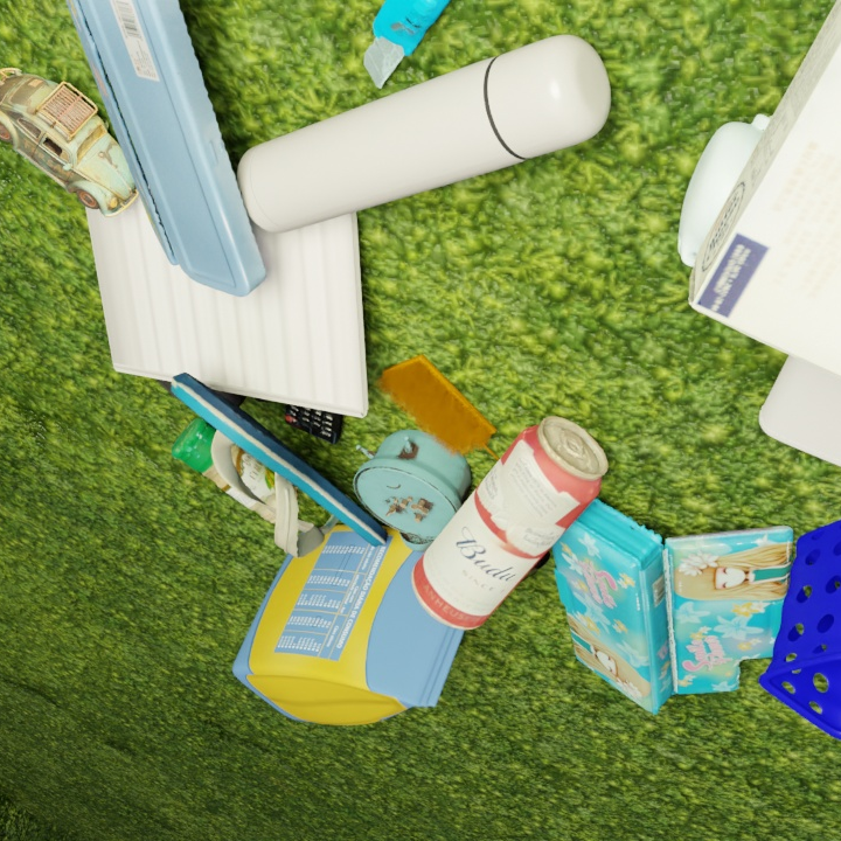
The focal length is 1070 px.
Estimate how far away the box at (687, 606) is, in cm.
82.1
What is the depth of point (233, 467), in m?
0.909
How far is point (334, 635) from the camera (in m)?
0.863
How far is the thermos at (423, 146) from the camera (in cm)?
56.3
